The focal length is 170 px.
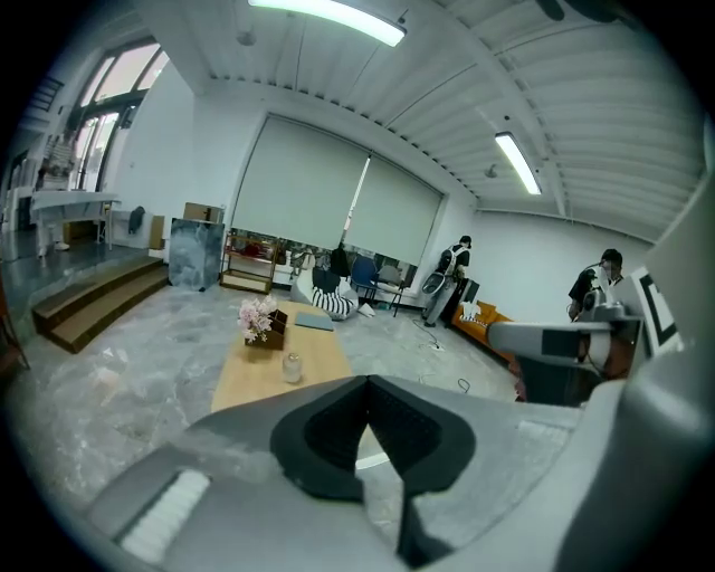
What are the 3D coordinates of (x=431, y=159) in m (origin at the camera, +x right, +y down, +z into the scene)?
(1.188, -2.186, 2.307)

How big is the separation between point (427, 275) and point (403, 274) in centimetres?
45.2

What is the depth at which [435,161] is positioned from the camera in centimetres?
233.4

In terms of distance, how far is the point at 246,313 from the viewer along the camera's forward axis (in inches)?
19.41

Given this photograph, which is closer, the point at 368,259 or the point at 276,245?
the point at 276,245

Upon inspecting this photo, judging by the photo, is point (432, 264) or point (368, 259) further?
point (432, 264)

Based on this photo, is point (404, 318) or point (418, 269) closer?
point (404, 318)

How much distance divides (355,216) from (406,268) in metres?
1.396

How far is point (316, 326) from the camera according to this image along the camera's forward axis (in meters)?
0.885

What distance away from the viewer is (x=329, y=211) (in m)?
2.374

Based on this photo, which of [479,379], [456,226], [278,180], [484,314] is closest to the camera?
[479,379]

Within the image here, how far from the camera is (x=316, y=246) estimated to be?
2492 mm

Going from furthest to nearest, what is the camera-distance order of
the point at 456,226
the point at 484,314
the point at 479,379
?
the point at 456,226, the point at 484,314, the point at 479,379

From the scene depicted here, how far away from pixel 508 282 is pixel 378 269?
93.39 inches

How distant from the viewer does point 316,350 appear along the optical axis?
71.4cm

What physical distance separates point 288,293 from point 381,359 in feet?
5.171

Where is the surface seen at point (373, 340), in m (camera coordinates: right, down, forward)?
(0.138, 0.564, 1.797)

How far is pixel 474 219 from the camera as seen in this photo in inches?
121.44

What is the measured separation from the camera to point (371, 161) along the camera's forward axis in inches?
89.80

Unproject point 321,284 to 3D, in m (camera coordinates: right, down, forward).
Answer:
(-0.533, -0.059, 2.217)

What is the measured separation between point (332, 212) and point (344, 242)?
502 millimetres

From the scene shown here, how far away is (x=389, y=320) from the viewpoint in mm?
2470

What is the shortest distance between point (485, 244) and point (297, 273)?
3.513 meters
